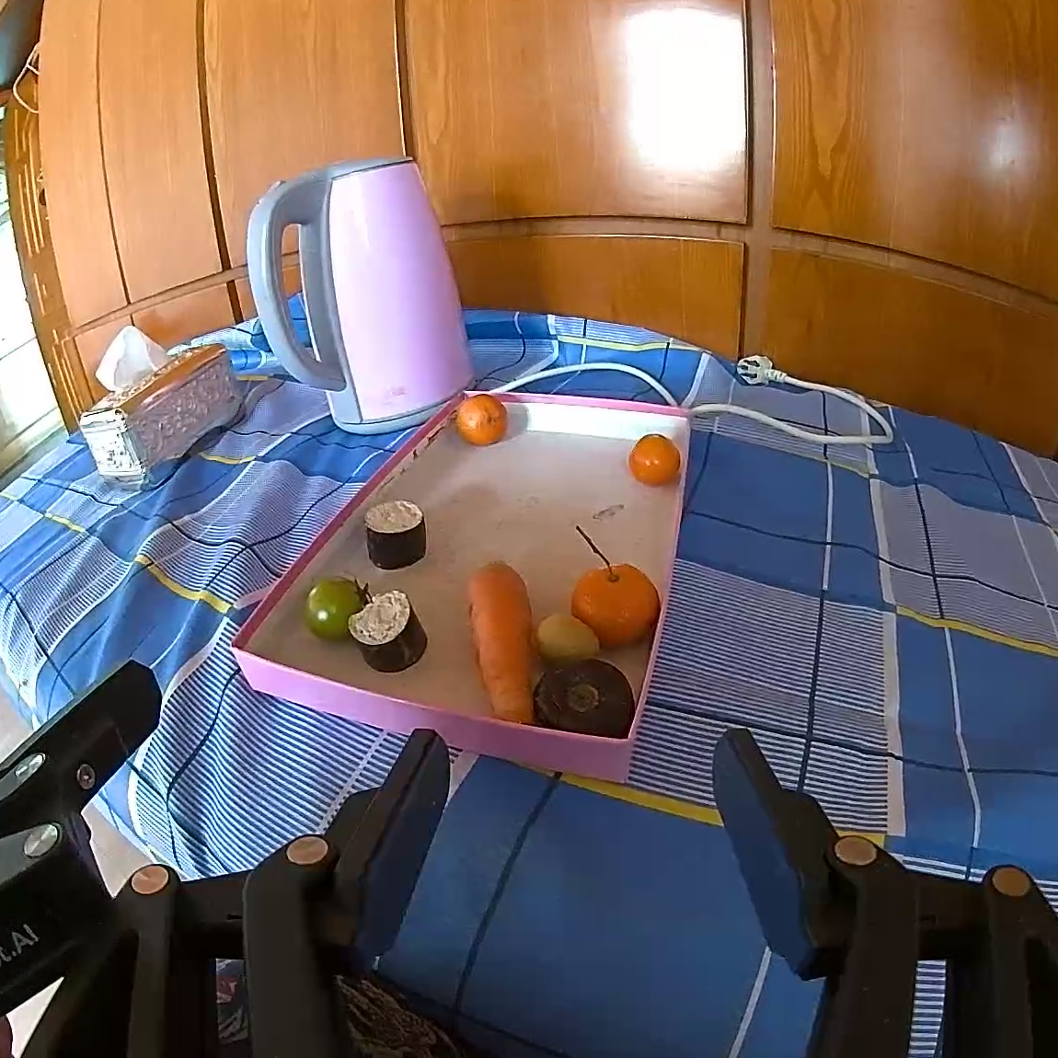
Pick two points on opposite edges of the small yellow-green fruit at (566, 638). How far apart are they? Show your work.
Real size: about 2.7 cm
Edges: (534, 638), (596, 638)
Size in the image = 596 - 534 = 62 px
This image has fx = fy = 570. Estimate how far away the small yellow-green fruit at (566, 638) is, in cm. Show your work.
Depth = focal length * real size / size in the image = 570 * 2.7 / 62 = 24.8 cm
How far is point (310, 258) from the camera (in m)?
0.362
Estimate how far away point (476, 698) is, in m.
0.245
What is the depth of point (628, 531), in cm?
34.1
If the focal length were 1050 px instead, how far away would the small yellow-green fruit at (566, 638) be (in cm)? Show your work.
Depth = focal length * real size / size in the image = 1050 * 2.7 / 62 = 45.7 cm
